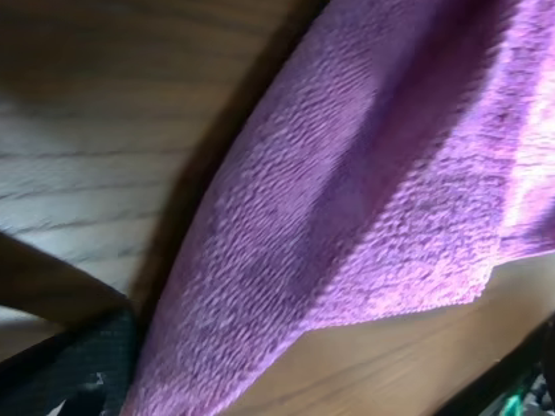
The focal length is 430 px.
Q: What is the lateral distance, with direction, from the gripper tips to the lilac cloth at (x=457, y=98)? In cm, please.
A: 3.2 centimeters right.
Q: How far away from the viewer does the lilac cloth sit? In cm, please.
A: 10.7 centimeters.
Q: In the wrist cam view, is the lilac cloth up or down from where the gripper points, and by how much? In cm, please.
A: 4.3 centimeters up.
